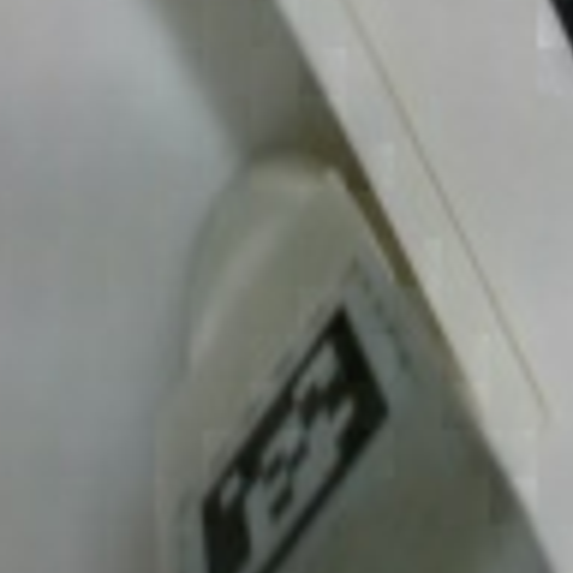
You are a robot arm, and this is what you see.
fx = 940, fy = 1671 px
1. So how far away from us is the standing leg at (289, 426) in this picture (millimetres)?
Its depth is about 98 mm.
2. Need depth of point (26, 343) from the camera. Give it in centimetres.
It's roughly 15.6 cm from the lens.
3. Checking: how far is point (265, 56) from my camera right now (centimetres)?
15.3 cm from the camera.
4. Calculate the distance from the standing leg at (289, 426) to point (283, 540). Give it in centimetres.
~1.2 cm
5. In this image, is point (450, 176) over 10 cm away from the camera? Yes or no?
yes
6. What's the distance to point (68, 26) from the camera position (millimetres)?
149 mm from the camera.
